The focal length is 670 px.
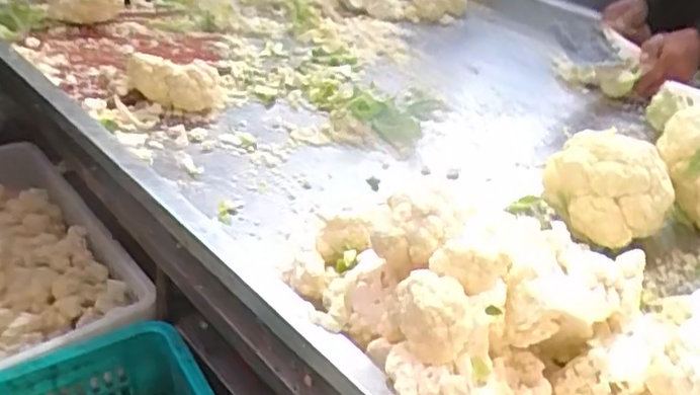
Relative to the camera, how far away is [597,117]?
1207 mm

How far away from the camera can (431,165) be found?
3.210ft

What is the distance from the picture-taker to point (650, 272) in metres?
0.778

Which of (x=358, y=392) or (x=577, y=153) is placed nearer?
(x=358, y=392)

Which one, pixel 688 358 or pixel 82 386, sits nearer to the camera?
pixel 688 358

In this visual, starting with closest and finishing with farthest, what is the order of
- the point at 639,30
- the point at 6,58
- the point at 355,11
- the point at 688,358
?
the point at 688,358 → the point at 6,58 → the point at 639,30 → the point at 355,11

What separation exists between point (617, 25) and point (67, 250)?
1004 millimetres

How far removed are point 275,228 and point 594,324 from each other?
394 millimetres

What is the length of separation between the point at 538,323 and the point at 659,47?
0.809 meters

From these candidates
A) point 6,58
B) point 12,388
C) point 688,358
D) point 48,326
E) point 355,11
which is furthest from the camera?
point 355,11

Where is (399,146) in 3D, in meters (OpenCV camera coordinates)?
(0.076, -0.079, 1.036)

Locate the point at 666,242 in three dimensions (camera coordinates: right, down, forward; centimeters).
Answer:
(38.5, 5.5, 81.8)

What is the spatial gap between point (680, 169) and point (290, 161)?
20.01 inches

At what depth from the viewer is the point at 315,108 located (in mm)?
1090

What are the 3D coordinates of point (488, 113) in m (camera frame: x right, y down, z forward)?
(0.233, -0.141, 1.131)

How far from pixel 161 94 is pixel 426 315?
72.2cm

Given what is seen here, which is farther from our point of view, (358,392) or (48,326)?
(48,326)

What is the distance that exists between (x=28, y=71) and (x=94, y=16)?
0.267m

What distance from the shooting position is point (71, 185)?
1059 mm

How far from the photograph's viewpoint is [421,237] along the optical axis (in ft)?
1.784

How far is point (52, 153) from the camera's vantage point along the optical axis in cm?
115.6

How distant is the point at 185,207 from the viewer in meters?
0.706

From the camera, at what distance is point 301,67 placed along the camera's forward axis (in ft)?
3.877
